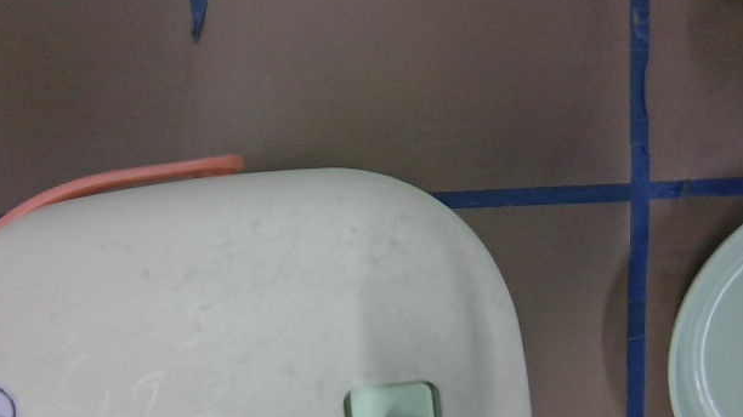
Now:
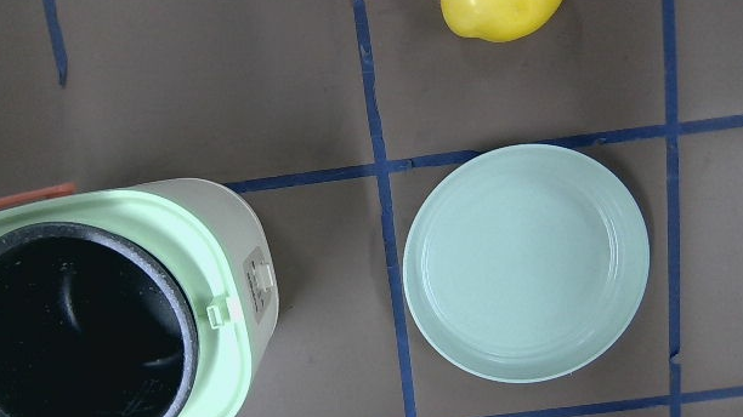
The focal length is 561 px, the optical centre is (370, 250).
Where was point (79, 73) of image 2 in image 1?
[222, 22]
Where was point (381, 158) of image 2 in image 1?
[642, 177]
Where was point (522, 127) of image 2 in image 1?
out of view
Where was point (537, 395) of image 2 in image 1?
out of view
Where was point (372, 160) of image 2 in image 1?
[627, 179]
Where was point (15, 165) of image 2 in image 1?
[114, 143]
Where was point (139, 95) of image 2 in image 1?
[301, 58]
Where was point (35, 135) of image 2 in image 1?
[149, 103]
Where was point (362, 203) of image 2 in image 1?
[603, 240]
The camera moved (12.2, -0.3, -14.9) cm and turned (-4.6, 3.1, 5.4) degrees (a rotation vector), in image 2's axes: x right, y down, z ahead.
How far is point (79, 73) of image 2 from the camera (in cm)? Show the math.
Match in image 1: (222, 22)
Lens distortion: small
Without the rotation = (222, 22) rotated by (4.6, -3.1, -5.4) degrees = (159, -19)
Disparity in y = -19 - 73 = -92 px
Pixels from centre = -19 - 250 = -269 px
Depth = (focal length * move down - pixels from centre * move ahead) / disparity = (561 * (-0.3) - (-269) * (-14.9)) / (-92) = (-168.3 - 4008.1) / (-92) = -4176.4 / (-92) = 45.4 cm
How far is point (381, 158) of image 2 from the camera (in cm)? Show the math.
Match in image 1: (642, 177)
Lens distortion: small
Without the rotation = (642, 177) rotated by (4.6, -3.1, -5.4) degrees = (599, 109)
Disparity in x = 599 - 381 = 218 px
Pixels from centre = 599 - 370 = 229 px
Depth = (focal length * move right - pixels from centre * move ahead) / disparity = (561 * 12.2 - 229 * (-14.9)) / 218 = (6844.2 - (-3412.1)) / 218 = 10256.3 / 218 = 47.0 cm
